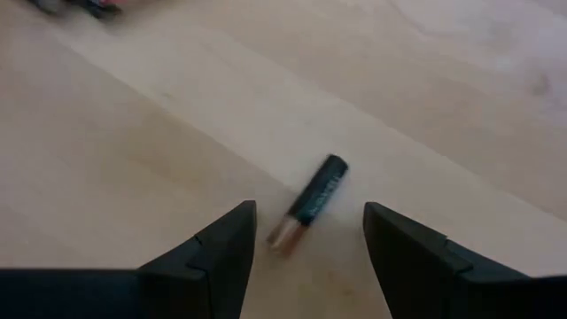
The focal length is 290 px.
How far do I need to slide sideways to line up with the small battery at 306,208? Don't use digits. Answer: left three millimetres
